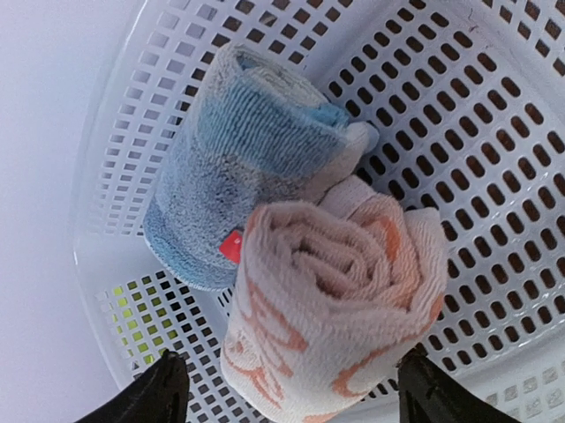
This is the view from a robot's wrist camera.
1. What is the depth gap between the gripper fingertips and the small red tag, along the approach direction only?
A: 0.058 m
B: 0.038 m
A
2. From the end effector's own viewpoint, up or down to point at the small red tag?
A: up
B: down
A
3. I'd like the distance from the camera to the white slotted basket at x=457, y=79.
A: 0.193 m
B: 0.070 m
C: 0.116 m
C
4. Relative to the TCP, is the towel at x=340, y=290 off to the right?
A: Yes
B: No
A
5. The white slotted basket: left or right of the hand?
A: left
B: right
B
6. How far forward of the tool tip is the towel at x=340, y=290, along the tool axis?
A: 0.010 m
B: 0.021 m
A
7. so is the small red tag left of the tool tip or what
A: No
B: Yes
B
